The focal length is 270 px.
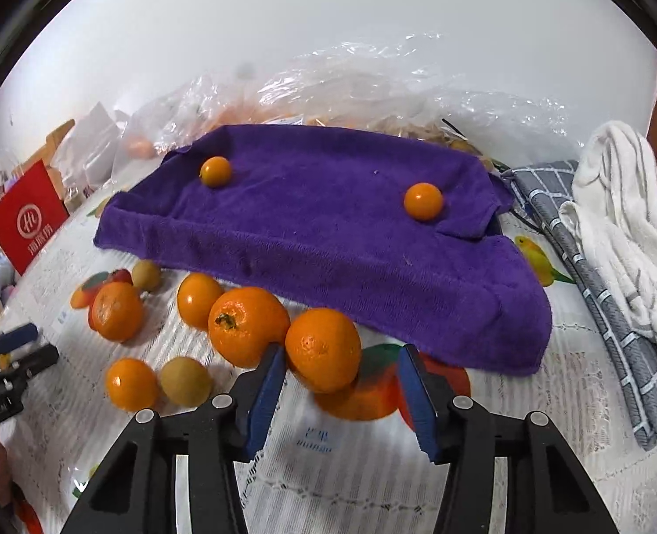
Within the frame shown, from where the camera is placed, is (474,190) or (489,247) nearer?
(489,247)

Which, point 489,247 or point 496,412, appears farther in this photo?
point 489,247

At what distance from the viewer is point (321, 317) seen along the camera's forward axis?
0.111 m

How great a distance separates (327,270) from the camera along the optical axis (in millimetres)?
144

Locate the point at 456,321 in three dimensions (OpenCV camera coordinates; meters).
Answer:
(0.065, 0.028, 0.125)

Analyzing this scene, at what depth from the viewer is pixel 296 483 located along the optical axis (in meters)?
0.093

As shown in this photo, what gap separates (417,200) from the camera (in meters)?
0.199

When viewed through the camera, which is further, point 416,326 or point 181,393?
point 416,326

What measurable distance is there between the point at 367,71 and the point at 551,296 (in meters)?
0.340

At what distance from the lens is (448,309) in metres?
0.126

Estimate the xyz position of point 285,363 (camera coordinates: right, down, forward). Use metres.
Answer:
(-0.018, 0.040, 0.107)

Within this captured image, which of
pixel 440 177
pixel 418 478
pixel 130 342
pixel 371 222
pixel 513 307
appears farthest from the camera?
pixel 440 177

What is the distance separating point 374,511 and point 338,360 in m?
0.075

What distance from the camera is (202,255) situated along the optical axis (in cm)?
16.8

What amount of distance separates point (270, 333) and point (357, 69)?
1.164 feet

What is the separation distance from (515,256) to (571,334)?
86 millimetres

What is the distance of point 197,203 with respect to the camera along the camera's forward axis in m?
0.238

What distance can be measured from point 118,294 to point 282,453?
139mm

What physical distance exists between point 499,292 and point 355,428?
3.91 inches

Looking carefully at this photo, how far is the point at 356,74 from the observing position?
0.300 m

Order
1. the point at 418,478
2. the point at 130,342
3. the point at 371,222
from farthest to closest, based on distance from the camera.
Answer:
1. the point at 371,222
2. the point at 130,342
3. the point at 418,478

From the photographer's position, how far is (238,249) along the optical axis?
15.5 centimetres

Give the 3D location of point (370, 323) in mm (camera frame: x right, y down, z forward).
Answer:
(23, 32, 148)
